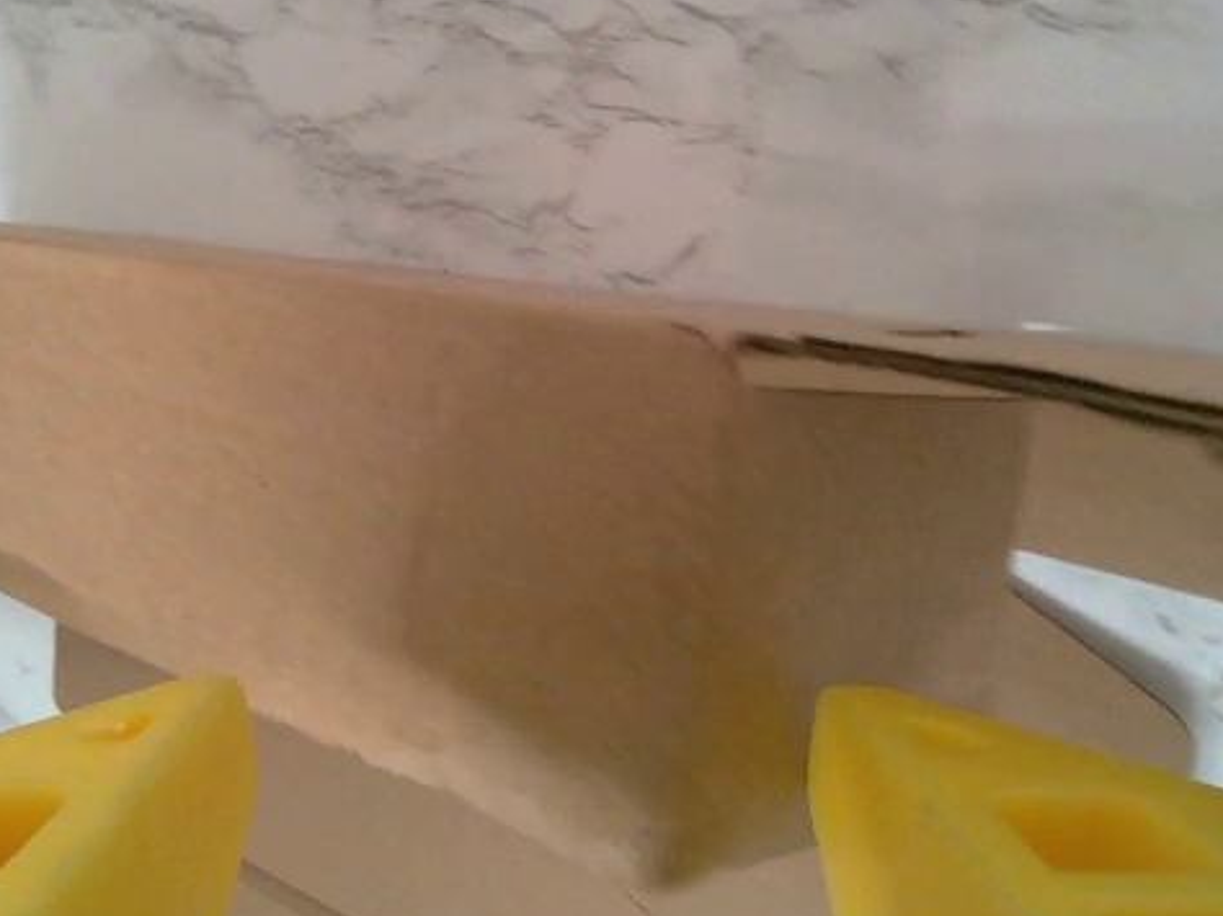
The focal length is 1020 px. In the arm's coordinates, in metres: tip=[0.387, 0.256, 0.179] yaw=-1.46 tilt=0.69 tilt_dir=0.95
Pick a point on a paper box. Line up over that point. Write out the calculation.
Paper box: pixel (424, 512)
Spot straight below the gripper: (532, 730)
Offset right in the picture ≈ -0.012 m
Offset up in the picture ≈ 0.019 m
Picture right, in the arm's axes = (cos(yaw), sin(yaw)) = (cos(-1.46), sin(-1.46)) = (0.111, -0.994)
Picture up, in the arm's axes = (-sin(yaw), cos(yaw)) = (0.994, 0.111)
Move = offset right × picture right + offset up × picture up = -0.012 × (0.111, -0.994) + 0.019 × (0.994, 0.111) = (0.018, 0.014) m
New position = tip + move = (0.387, 0.256) + (0.018, 0.014) = (0.405, 0.270) m
Distance to move = √(0.018² + 0.014²) = 0.023 m
Lined up before the move (within 0.02 m)? 0.023 ≥ 0.02, so no
